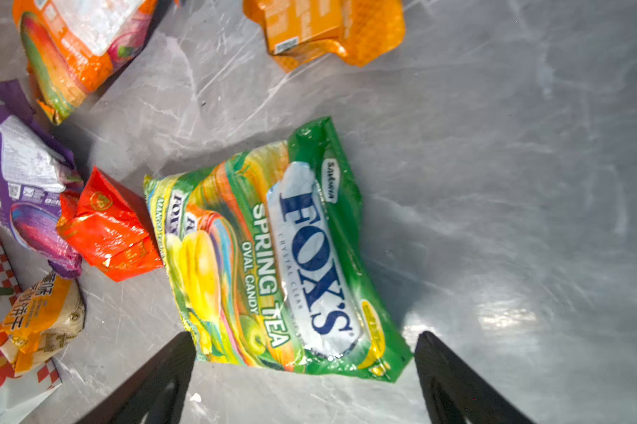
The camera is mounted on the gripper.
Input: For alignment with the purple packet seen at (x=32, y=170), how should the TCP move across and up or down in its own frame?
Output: Shift 22.6 cm left and 2.3 cm up.
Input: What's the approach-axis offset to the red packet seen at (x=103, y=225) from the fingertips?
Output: Roughly 8.3 cm.
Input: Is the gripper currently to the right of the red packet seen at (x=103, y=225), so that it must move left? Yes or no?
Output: Yes
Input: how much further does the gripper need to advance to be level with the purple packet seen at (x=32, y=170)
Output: Still 13.4 cm.
